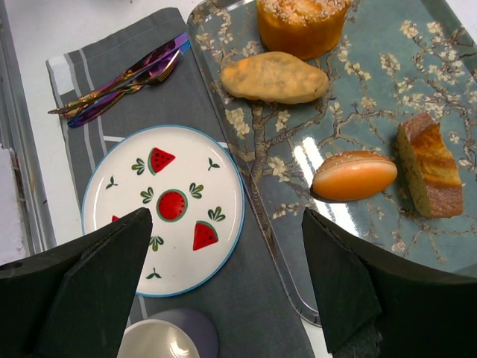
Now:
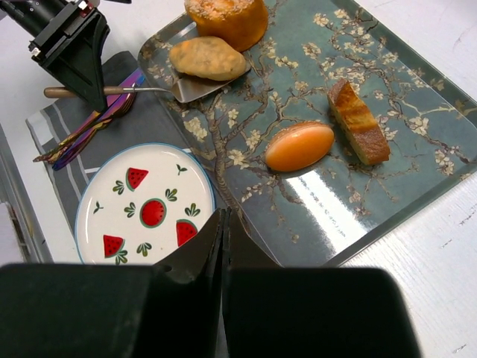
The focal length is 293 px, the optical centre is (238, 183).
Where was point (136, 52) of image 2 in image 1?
[186, 13]
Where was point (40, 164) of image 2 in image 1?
[55, 117]
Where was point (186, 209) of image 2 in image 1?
[210, 211]
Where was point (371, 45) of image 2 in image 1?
[460, 75]
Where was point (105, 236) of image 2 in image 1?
[114, 218]
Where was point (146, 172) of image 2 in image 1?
[172, 158]
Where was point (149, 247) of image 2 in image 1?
[161, 242]
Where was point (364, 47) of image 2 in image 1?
[452, 76]
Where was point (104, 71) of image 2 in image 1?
[146, 25]
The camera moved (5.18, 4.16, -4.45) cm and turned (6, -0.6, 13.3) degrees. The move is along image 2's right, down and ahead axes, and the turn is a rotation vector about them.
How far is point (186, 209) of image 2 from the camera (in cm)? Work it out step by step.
In image 1: (210, 211)
Lens distortion: small
Corrected for the turn = (210, 211) rotated by (-6, 0.6, -13.3) degrees = (224, 248)
Shift in y = 248 - 209 = 39 px
Pixels from centre = 248 - 183 = 65 px
Depth = (focal length * move down - pixels from centre * move ahead) / shift = (293 * 4.16 - 65 * (-4.45)) / 39 = (1218.88 - (-289.25)) / 39 = 1508.13 / 39 = 38.7 cm
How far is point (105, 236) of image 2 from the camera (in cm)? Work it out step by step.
In image 1: (114, 218)
Lens distortion: small
Corrected for the turn = (114, 218) rotated by (-6, 0.6, -13.3) degrees = (130, 277)
Shift in y = 277 - 236 = 41 px
Pixels from centre = 277 - 183 = 94 px
Depth = (focal length * move down - pixels from centre * move ahead) / shift = (293 * 4.16 - 94 * (-4.45)) / 41 = (1218.88 - (-418.3)) / 41 = 1637.18 / 41 = 39.9 cm
